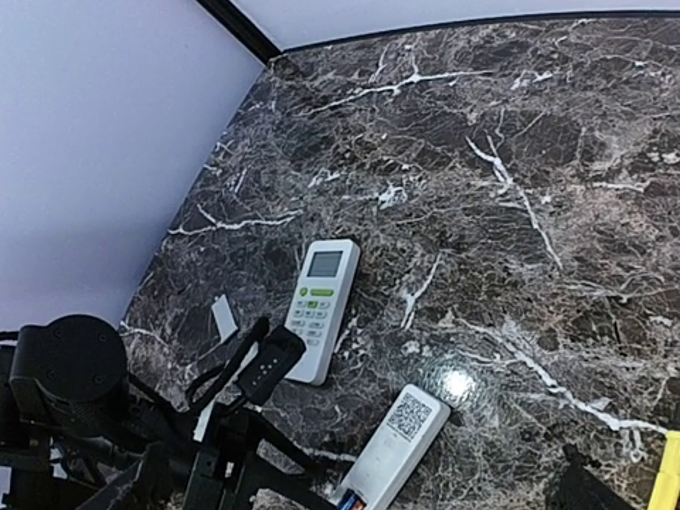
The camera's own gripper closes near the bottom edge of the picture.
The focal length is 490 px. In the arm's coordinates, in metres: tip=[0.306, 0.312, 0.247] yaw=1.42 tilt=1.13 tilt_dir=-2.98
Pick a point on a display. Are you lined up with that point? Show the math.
Display: at (325, 264)
Going straight down, the gripper lands at: (565, 502)
Gap right in the picture ~ -0.181 m
Gap up in the picture ~ 0.232 m
Picture right, in the arm's axes = (cos(yaw), sin(yaw)) = (cos(1.42), sin(1.42)) = (0.150, 0.989)
Picture up, in the arm's axes = (-sin(yaw), cos(yaw)) = (-0.989, 0.150)
Move = gap right * picture right + gap up * picture up = -0.181 * (0.150, 0.989) + 0.232 * (-0.989, 0.150) = (-0.257, -0.144) m
Goal = tip + move = (0.306, 0.312) + (-0.257, -0.144) = (0.049, 0.168) m
Distance to move = sqrt((-0.257)**2 + (-0.144)**2) = 0.295 m
Lined up (within 0.02 m)? 0.295 >= 0.02, so no
